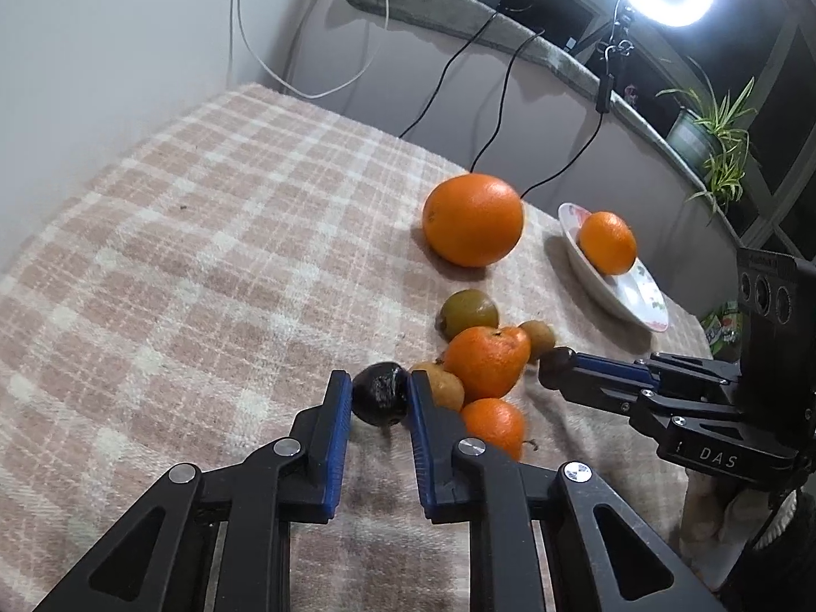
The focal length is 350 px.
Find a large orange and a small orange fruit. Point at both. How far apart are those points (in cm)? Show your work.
Large orange: at (472, 215), depth: about 20.4 cm
Small orange fruit: at (607, 241), depth: about 29.8 cm
Gap across the image: about 17.7 cm
Depth gap = 29.8 - 20.4 = 9.4 cm
Straight-line distance = sqrt(gap across the image^2 + depth gap^2) = sqrt(17.7^2 + 9.4^2) = 20.0 cm
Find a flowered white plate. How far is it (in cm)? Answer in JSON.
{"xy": [632, 296], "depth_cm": 32.4}
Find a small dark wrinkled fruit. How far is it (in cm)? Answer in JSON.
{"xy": [381, 386], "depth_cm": 11.7}
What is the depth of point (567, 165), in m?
0.497
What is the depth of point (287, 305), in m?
0.160
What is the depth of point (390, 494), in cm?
11.9
